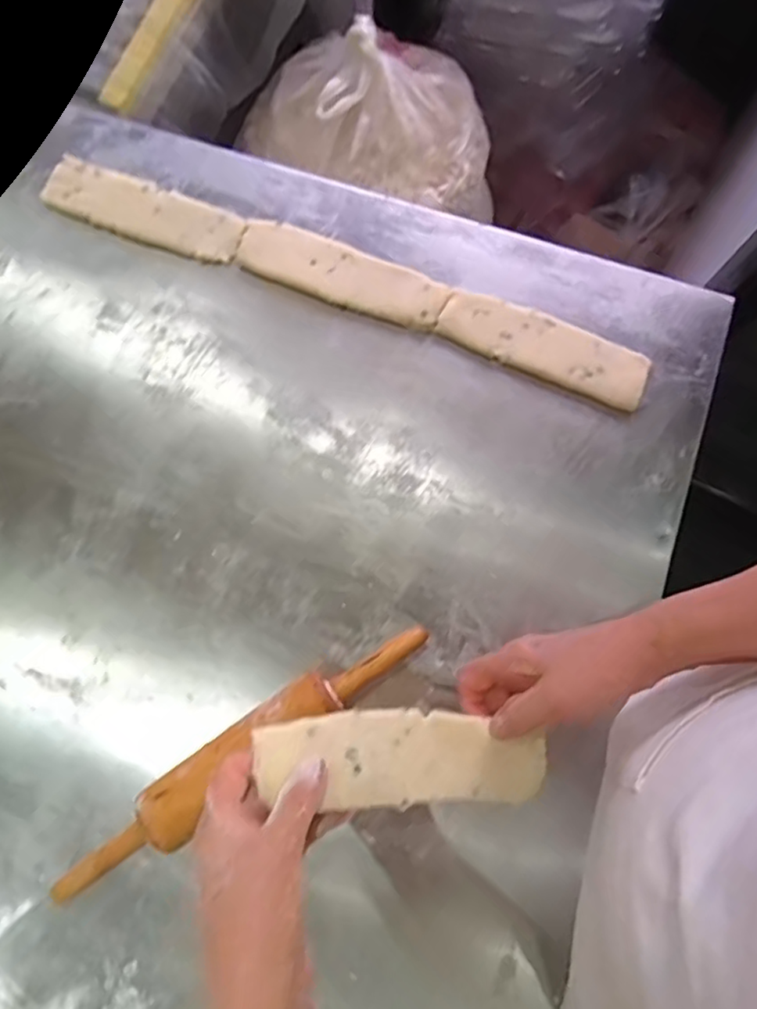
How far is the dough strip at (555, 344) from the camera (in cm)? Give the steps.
Opposite edges: (443, 307), (645, 387)
Real size ~ 20.1 cm
Size in pixels = sqrt((645 - 443)**2 + (387 - 307)**2) = 217 px
Focal length ~ 630 px
Distance from the camera = focal length * real size / size in pixels = 630 * 20.1 / 217 = 58.4 cm
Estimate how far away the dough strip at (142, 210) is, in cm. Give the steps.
Opposite edges: (48, 177), (237, 245)
Real size ~ 19.5 cm
Size in pixels = sqrt((237 - 48)**2 + (245 - 177)**2) = 201 px
Distance from the camera = focal length * real size / size in pixels = 630 * 19.5 / 201 = 61.1 cm
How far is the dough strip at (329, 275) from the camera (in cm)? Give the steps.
Opposite edges: (241, 236), (441, 312)
Real size ~ 20.2 cm
Size in pixels = sqrt((441 - 241)**2 + (312 - 236)**2) = 214 px
Distance from the camera = focal length * real size / size in pixels = 630 * 20.2 / 214 = 59.5 cm
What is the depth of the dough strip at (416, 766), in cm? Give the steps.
Opposite edges: (251, 765), (546, 754)
Real size ~ 19.6 cm
Size in pixels = sqrt((546 - 251)**2 + (765 - 754)**2) = 295 px
Distance from the camera = focal length * real size / size in pixels = 630 * 19.6 / 295 = 41.9 cm
